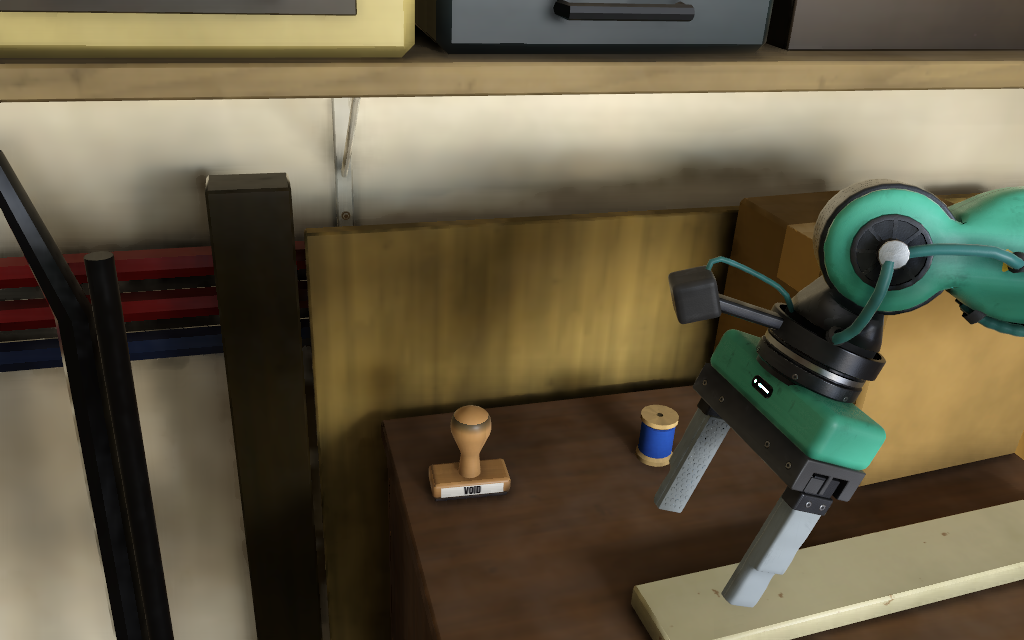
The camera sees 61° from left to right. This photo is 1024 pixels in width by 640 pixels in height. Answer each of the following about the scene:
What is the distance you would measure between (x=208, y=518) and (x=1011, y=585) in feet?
2.473

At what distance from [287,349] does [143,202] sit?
20.8 cm

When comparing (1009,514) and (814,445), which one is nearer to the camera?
(814,445)

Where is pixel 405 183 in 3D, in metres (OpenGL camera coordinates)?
(-0.101, 0.130, -0.821)

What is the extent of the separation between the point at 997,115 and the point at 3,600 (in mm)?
1205

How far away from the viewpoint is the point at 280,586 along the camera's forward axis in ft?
2.608

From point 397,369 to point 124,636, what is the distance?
30.9cm

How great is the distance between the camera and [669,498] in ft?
1.907

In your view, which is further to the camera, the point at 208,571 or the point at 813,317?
the point at 208,571

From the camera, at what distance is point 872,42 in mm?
628

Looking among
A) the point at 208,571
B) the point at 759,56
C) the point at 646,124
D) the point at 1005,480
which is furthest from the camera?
the point at 208,571

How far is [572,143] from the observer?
0.849 meters

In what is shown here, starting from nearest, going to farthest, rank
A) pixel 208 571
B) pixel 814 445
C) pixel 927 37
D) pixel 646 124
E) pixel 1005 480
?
pixel 814 445
pixel 927 37
pixel 1005 480
pixel 646 124
pixel 208 571

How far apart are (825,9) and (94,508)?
2.097 feet

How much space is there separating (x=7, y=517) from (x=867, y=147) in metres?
0.978

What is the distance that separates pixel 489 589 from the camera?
599mm

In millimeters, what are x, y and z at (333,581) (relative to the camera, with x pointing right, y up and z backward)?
(-183, -269, -887)

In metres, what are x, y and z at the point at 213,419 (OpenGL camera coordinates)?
(-0.304, -0.101, -0.878)

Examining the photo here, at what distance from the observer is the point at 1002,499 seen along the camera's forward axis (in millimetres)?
718

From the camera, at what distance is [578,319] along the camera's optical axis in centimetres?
82.4

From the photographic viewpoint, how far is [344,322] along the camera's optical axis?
29.84 inches

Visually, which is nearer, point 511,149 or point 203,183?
point 203,183

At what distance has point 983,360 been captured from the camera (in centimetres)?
69.9
